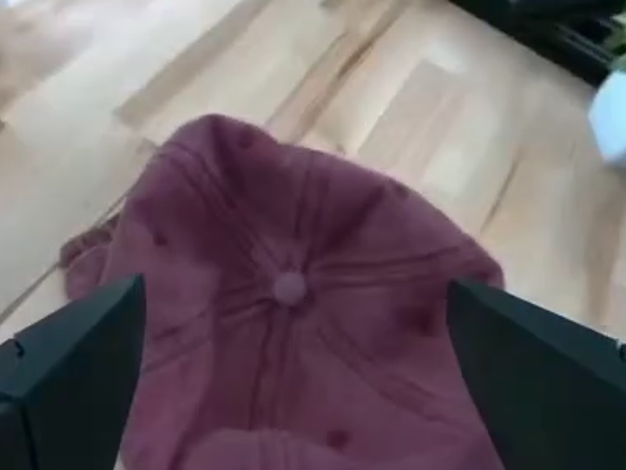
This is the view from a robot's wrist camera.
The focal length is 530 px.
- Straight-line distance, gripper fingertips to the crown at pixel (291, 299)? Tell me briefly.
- Around 5.9 inches, I'd say.
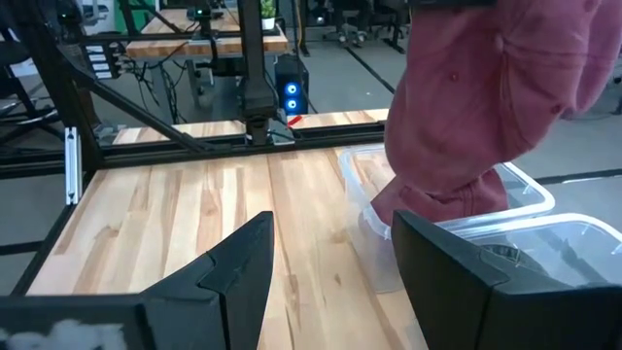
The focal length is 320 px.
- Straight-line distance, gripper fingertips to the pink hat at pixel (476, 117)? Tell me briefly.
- Around 10.1 inches, I'd say.
